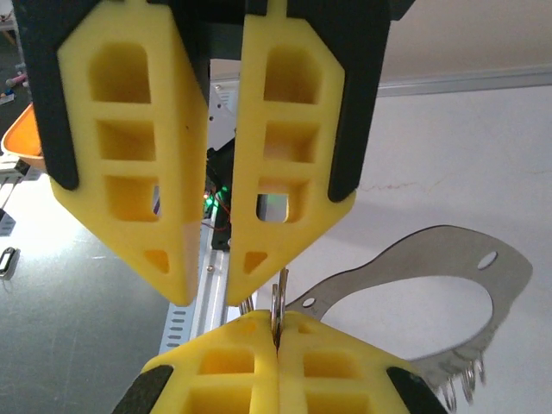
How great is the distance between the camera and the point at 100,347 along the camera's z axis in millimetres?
473

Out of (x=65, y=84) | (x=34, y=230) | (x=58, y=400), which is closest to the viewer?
(x=65, y=84)

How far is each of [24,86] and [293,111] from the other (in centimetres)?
300.8

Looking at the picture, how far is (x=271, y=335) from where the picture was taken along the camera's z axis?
0.076m

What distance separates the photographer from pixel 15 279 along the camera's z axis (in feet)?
1.821

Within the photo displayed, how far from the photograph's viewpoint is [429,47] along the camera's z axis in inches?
25.42

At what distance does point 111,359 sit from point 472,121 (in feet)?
2.191

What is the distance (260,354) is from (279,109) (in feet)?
0.161

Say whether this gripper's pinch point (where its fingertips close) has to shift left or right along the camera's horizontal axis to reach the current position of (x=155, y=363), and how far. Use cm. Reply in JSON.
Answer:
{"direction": "left", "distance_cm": 2.4}

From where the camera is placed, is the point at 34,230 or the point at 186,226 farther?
the point at 34,230

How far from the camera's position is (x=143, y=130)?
0.223 feet

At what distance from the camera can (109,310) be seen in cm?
49.9

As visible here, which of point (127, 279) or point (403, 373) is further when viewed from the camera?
point (127, 279)

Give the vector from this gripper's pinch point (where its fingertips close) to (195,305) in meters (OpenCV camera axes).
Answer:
(-0.114, 0.107, 0.388)

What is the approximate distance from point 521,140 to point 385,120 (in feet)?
0.690

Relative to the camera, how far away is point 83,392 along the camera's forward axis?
0.446m

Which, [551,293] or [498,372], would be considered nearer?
[498,372]

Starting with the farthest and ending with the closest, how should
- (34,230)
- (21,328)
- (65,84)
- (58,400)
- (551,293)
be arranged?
1. (34,230)
2. (21,328)
3. (58,400)
4. (551,293)
5. (65,84)

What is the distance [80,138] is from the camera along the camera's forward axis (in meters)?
0.064

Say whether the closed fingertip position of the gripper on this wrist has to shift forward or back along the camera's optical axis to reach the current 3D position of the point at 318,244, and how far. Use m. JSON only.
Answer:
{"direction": "forward", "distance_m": 0.403}

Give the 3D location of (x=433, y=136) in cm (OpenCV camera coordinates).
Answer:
(26.5, -11.7, 56.3)

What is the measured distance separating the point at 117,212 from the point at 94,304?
52.0 cm

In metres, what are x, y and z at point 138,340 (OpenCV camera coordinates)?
(-0.189, 0.186, 0.469)

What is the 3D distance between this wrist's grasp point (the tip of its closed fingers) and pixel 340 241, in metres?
0.412

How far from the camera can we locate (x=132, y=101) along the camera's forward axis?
73 millimetres

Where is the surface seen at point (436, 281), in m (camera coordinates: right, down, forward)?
(0.214, 0.098, 0.443)

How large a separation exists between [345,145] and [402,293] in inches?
16.71
